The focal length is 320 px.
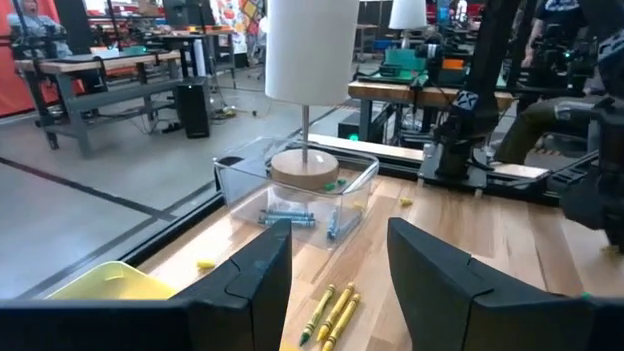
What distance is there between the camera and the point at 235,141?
11.747ft

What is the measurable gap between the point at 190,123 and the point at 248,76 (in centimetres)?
298.6

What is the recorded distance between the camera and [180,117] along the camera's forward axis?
361.3cm

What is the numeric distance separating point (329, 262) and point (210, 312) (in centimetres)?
43.1

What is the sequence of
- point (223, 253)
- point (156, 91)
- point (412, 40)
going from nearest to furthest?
1. point (223, 253)
2. point (412, 40)
3. point (156, 91)

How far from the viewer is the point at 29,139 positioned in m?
3.627

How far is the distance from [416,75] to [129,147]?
9.691ft

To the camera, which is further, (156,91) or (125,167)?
(156,91)

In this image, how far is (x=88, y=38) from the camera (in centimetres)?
326.2

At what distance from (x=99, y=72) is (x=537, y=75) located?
3.515 m

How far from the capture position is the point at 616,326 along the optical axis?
35 mm

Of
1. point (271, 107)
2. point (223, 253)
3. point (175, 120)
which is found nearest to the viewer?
point (223, 253)

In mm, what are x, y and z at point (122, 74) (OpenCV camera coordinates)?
(-2125, -1132, 3623)

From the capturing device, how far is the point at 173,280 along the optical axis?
42.1cm

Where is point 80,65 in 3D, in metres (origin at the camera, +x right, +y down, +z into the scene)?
(-2.028, -0.964, 2.827)

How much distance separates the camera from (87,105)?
299.7cm

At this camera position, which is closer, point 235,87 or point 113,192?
point 113,192

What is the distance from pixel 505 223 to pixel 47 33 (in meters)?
4.134

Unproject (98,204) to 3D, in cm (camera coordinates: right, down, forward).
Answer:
(-154.3, 21.0, 232.6)

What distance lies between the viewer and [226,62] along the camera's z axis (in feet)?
19.093

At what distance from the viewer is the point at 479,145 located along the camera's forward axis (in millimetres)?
621

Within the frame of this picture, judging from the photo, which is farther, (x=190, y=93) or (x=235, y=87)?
(x=235, y=87)

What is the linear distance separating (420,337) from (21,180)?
3.564 metres
